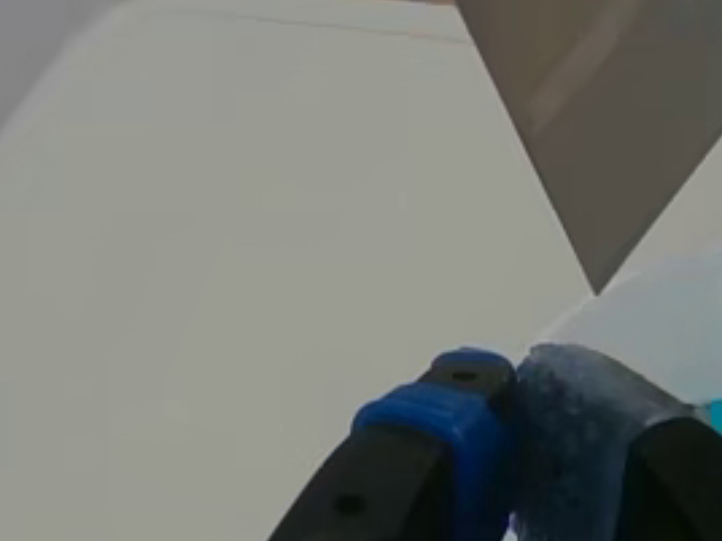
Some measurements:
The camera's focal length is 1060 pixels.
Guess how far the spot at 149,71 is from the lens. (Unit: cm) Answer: around 49.5cm
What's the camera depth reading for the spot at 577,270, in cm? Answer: around 34.4cm
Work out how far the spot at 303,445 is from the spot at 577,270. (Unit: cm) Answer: around 10.6cm
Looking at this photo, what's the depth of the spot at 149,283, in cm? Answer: around 41.8cm
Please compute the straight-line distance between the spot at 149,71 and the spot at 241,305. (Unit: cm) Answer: around 15.4cm
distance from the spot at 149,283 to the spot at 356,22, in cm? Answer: around 14.2cm
